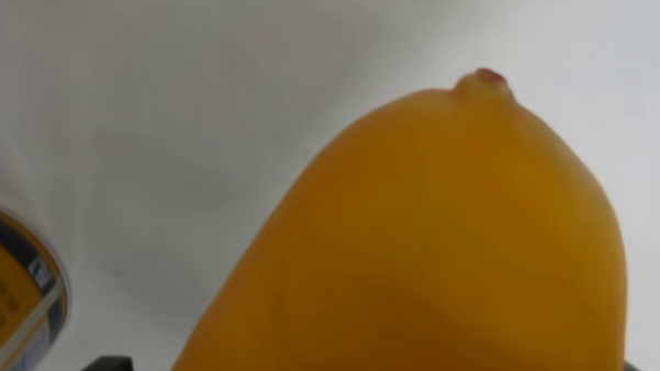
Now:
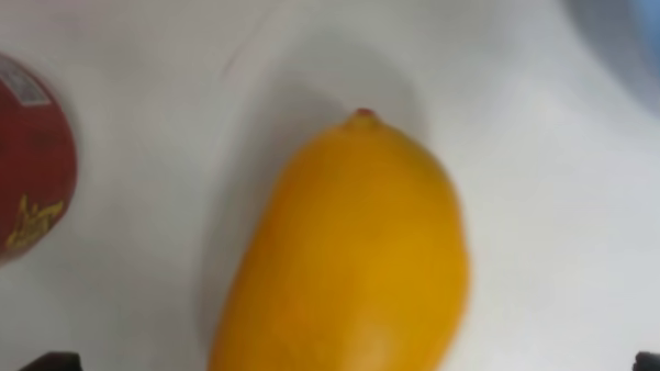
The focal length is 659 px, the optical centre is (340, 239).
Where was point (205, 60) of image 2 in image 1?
out of view
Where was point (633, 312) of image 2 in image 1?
[651, 101]
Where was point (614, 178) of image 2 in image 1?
out of view
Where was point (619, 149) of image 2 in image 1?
out of view
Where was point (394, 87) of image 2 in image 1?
out of view
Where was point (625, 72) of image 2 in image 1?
out of view
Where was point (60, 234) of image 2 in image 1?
out of view
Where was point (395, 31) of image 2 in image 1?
out of view
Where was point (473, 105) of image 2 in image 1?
out of view
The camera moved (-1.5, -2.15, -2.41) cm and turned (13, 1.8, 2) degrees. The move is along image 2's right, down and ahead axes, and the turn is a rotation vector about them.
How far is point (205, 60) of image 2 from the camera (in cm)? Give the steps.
Same point in image 1: out of view, so can't triangulate
Depth ≈ 19.7 cm
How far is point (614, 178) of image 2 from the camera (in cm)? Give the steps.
Same point in image 1: out of view, so can't triangulate
Depth ≈ 20.4 cm
